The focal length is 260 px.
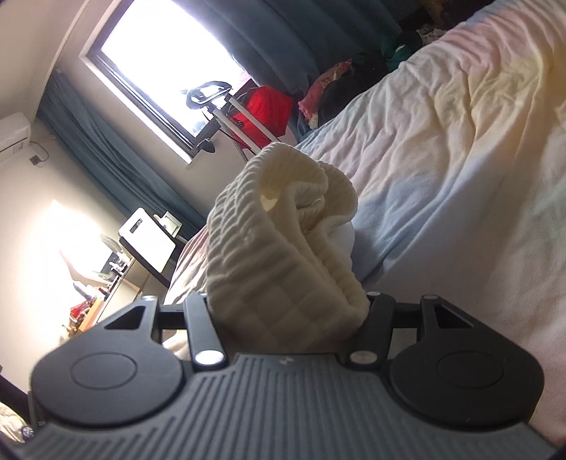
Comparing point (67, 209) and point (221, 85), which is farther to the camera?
point (67, 209)

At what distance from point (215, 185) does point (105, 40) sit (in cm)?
161.5

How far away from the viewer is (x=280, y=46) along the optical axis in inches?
50.59

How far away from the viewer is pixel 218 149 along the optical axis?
1.742 meters

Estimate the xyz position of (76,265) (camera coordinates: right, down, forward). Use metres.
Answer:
(-1.416, 0.312, 1.310)

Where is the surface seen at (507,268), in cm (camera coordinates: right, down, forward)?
(14.7, 3.3, 12.9)

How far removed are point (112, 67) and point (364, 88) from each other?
1.929 metres

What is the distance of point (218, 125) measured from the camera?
66.73 inches

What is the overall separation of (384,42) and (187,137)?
59.46 inches

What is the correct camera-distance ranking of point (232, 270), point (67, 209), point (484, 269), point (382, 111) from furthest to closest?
point (67, 209)
point (382, 111)
point (484, 269)
point (232, 270)

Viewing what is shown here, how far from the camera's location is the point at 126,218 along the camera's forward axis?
6.306 ft

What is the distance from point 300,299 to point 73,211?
217.8 centimetres

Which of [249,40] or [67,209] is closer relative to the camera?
[249,40]

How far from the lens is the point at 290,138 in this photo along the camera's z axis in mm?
1506

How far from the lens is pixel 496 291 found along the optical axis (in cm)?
12.8

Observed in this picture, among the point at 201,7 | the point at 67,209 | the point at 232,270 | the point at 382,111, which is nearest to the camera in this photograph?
the point at 232,270

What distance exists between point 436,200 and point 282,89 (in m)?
1.418

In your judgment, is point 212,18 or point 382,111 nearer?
point 382,111

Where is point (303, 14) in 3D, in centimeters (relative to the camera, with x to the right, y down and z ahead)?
(8.7, -119.1, 118.7)

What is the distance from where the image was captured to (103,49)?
55.27 inches

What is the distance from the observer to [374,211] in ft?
0.950

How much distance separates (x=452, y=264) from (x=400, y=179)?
0.485 feet

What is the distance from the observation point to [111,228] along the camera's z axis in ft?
5.740
